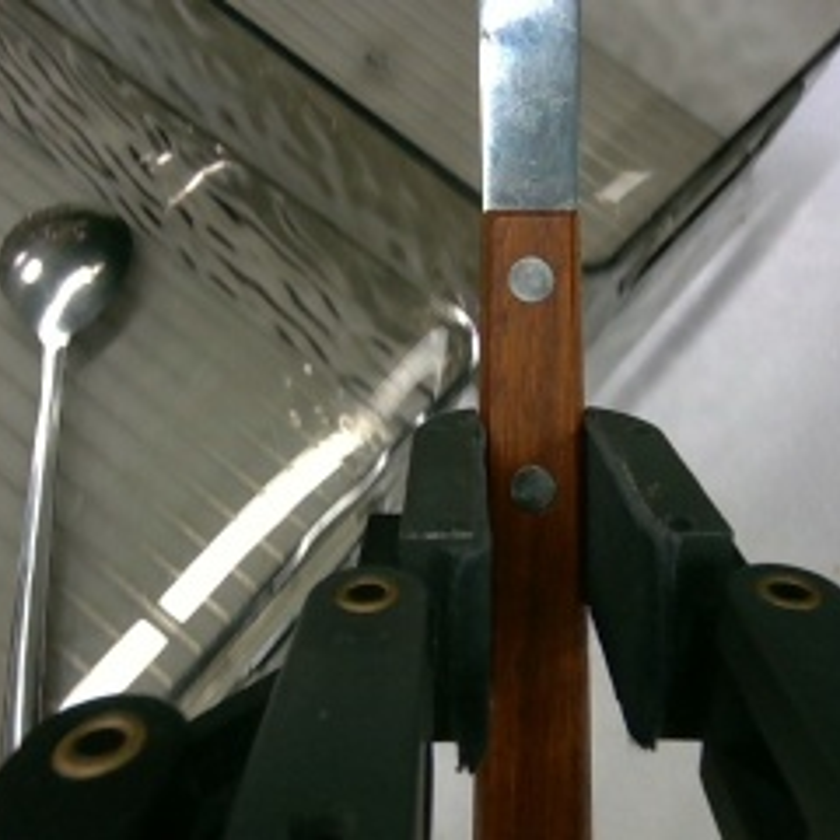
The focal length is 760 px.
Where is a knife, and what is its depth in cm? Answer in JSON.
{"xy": [533, 771], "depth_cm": 8.7}
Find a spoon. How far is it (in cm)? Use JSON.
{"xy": [64, 250], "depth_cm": 22.4}
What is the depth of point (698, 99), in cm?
28.7
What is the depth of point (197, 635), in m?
0.197
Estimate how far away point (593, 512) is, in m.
0.086
